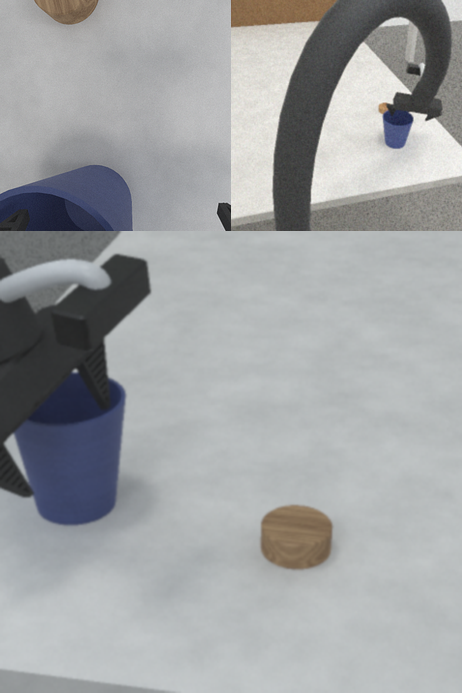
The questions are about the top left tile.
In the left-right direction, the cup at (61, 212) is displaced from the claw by 4.9 centimeters to the left.
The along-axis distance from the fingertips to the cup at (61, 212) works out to 5.4 centimeters.
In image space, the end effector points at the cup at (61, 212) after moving down.
